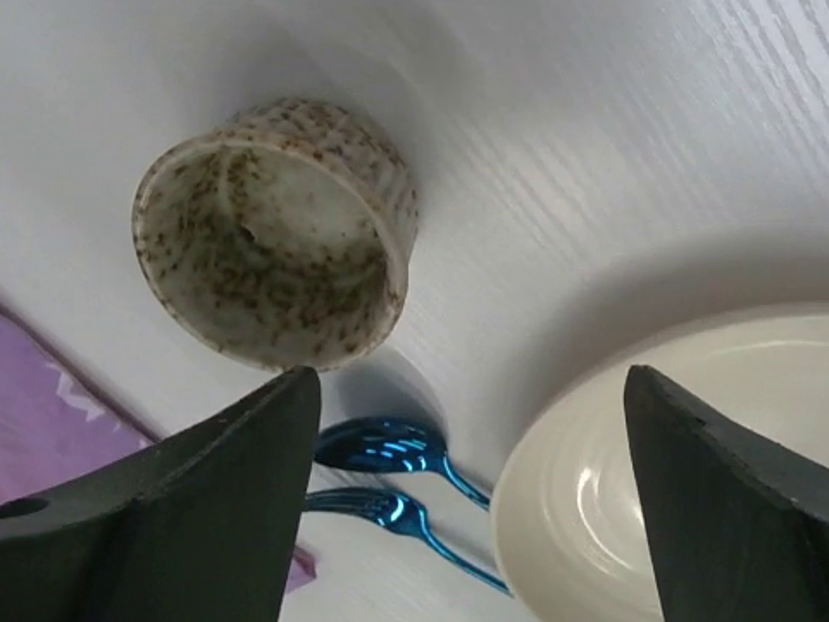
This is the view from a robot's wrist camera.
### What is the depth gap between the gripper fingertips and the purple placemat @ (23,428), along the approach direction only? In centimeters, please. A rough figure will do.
5 cm

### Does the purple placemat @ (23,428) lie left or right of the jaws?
left

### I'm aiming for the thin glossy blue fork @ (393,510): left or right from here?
left

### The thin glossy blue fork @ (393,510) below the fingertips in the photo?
yes

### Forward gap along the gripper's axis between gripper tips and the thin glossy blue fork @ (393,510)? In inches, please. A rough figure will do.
1 in

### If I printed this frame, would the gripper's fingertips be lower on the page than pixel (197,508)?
no

